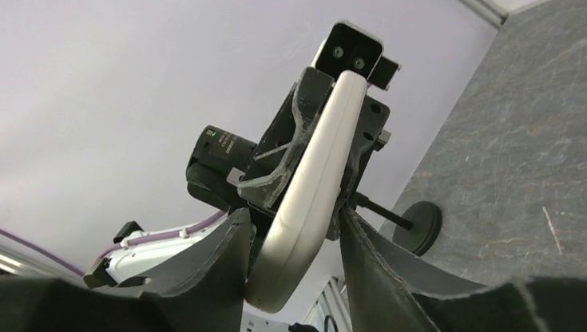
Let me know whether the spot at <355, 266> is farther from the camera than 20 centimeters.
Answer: nope
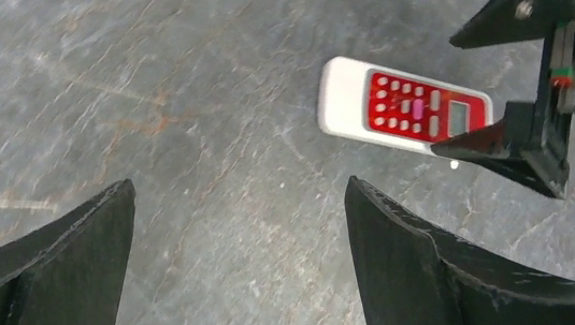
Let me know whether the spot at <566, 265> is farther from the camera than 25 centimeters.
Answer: yep
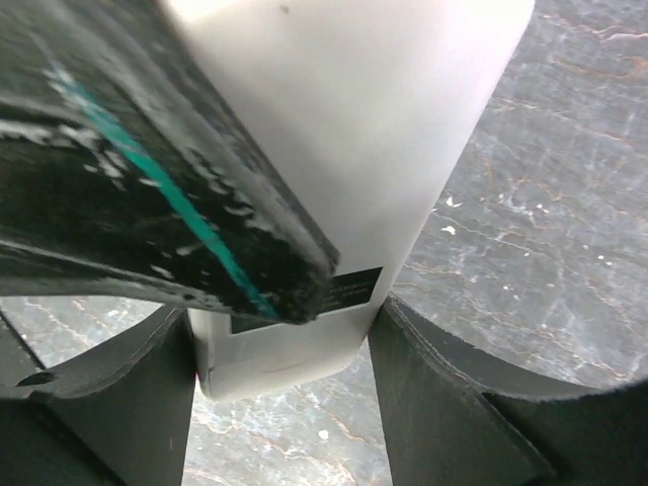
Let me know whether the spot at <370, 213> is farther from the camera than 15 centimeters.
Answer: nope
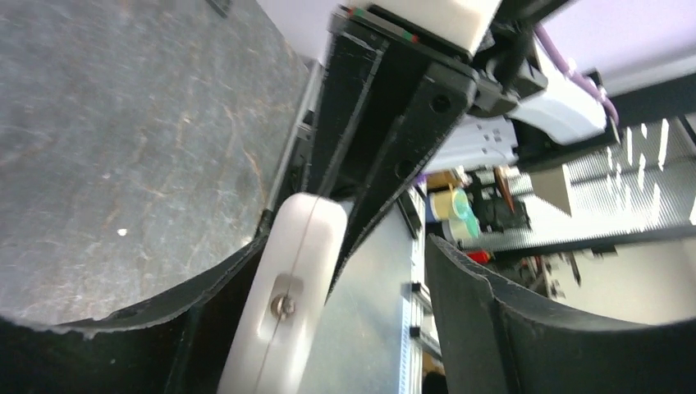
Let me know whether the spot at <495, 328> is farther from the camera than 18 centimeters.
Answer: nope
